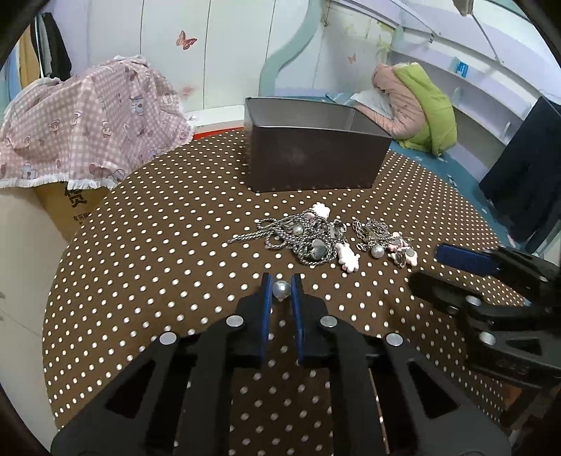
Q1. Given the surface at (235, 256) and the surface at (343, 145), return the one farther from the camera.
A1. surface at (343, 145)

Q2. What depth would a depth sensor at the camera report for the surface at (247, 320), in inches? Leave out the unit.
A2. 3.3

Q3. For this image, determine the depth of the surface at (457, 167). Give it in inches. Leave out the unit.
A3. 42.8

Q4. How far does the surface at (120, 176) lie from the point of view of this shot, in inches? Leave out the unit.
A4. 21.2

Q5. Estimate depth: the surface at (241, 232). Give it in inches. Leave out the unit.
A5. 6.8

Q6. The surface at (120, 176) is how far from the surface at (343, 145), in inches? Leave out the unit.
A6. 26.6

